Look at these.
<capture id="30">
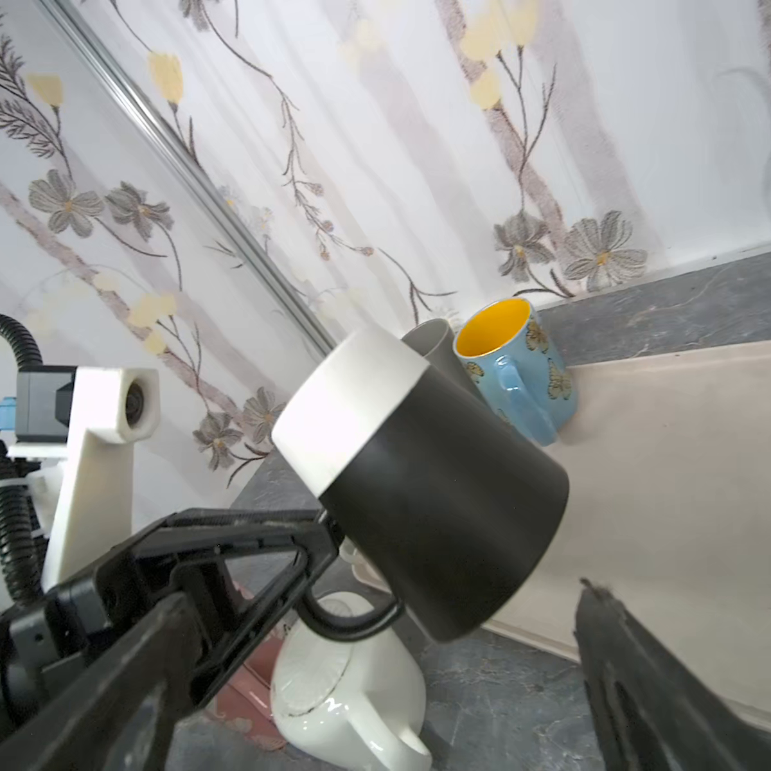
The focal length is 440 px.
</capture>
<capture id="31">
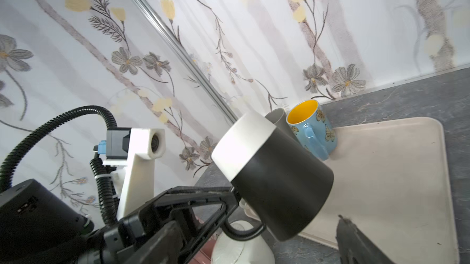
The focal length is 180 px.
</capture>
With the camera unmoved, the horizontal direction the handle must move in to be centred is left.
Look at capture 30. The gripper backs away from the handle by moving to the left.
